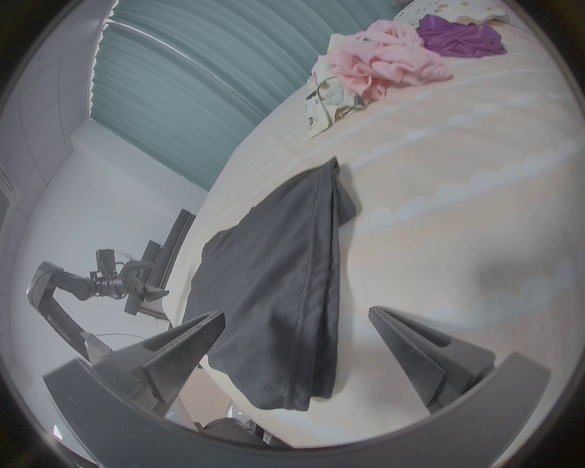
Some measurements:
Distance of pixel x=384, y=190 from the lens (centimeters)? It's 11.5 centimeters away.
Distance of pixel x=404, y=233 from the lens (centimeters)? It's 9.1 centimeters away.
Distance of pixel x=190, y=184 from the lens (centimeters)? It's 221.9 centimeters away.
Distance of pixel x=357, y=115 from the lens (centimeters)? It's 19.3 centimeters away.
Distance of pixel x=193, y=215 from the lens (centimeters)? It's 219.3 centimeters away.
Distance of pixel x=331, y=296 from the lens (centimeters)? It's 10.2 centimeters away.
